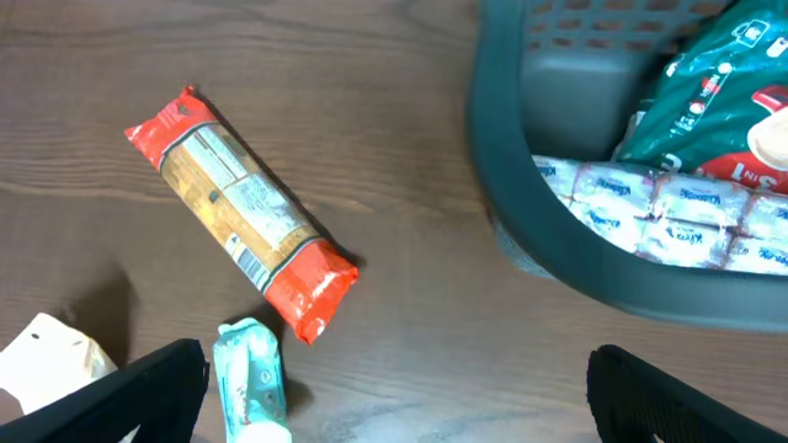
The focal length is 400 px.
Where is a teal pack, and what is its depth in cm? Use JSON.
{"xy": [253, 382], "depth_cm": 35.2}
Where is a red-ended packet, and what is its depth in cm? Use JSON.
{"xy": [240, 209], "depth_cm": 39.3}
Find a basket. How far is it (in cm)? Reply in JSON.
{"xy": [517, 185], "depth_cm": 13.2}
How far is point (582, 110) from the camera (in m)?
0.406
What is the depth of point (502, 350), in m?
0.382
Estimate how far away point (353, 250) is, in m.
0.414
